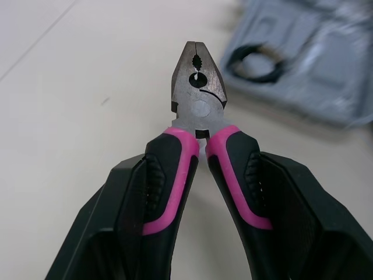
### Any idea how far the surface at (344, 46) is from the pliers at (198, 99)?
~17.4 cm

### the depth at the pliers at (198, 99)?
~10.0 cm

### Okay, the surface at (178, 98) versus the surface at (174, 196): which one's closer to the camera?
The surface at (174, 196)

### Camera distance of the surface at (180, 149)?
~8.3 cm

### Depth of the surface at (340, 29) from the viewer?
~20.0 cm

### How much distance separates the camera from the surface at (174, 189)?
~7.4 cm

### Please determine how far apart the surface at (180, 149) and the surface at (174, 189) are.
~1.5 cm

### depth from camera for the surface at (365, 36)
~19.5 cm

